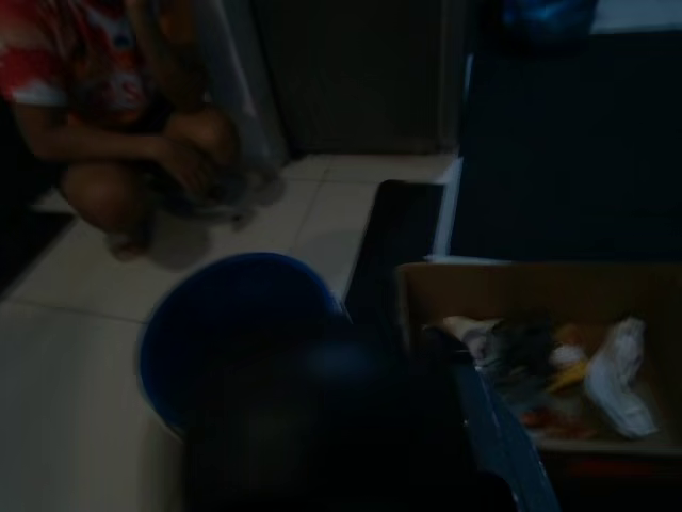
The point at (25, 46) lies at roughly 0.790 m from the camera.
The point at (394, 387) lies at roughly 0.106 m from the camera.
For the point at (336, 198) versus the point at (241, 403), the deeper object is the point at (336, 198).
